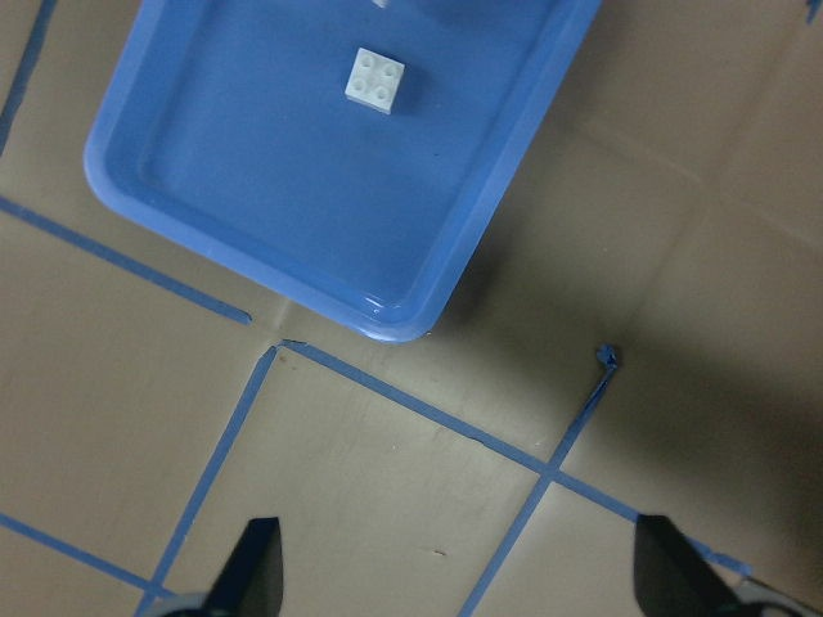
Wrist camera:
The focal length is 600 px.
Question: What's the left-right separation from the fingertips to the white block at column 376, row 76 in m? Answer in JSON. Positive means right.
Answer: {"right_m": -0.04}

